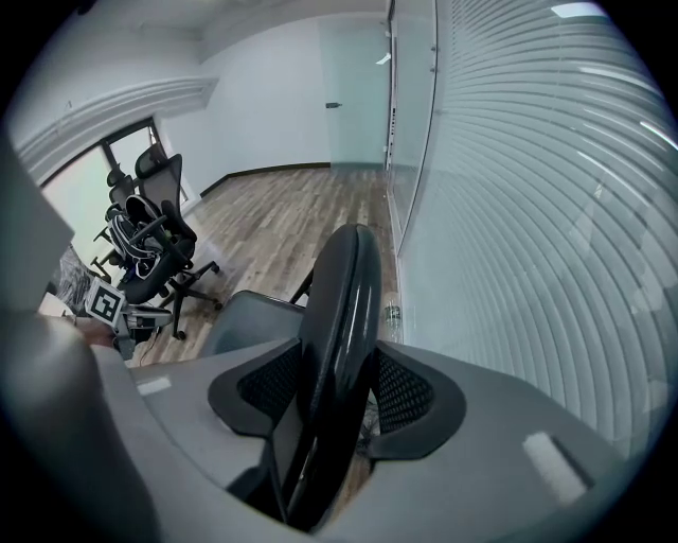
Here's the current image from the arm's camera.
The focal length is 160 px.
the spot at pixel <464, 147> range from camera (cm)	29.7
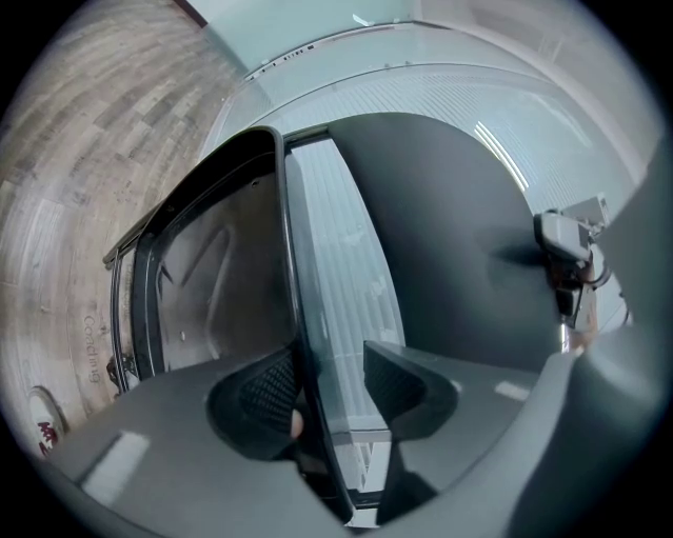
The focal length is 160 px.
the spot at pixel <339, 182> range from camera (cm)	33.4
